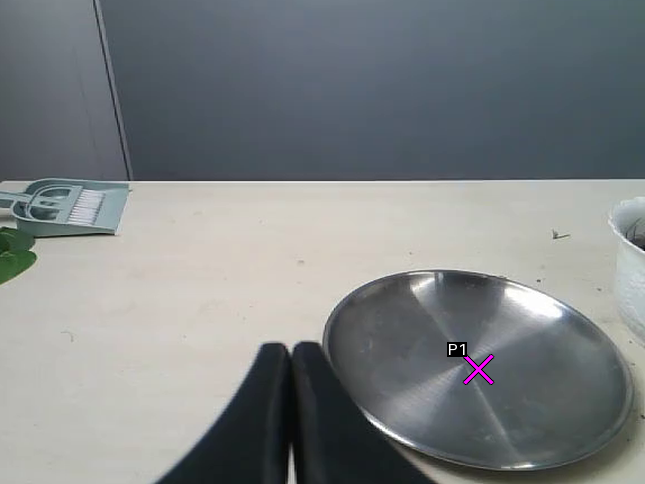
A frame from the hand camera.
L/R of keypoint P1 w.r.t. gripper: right
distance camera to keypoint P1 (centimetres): 39.6
